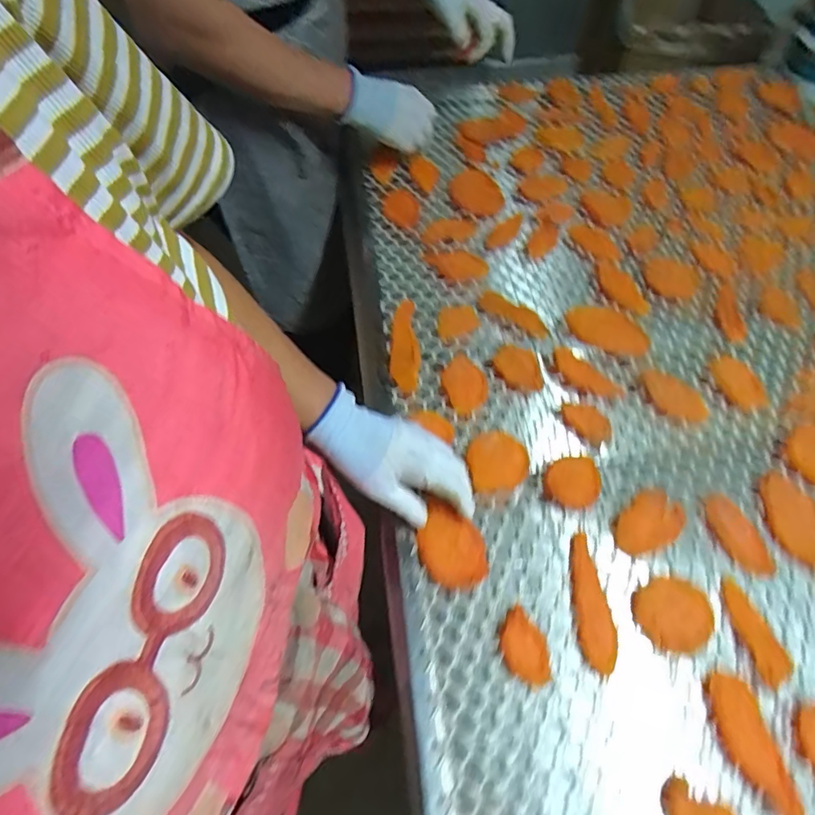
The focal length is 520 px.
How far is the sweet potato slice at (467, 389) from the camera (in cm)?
60.3
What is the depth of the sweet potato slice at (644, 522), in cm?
51.4
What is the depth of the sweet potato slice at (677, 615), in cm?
46.8
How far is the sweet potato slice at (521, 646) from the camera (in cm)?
45.8
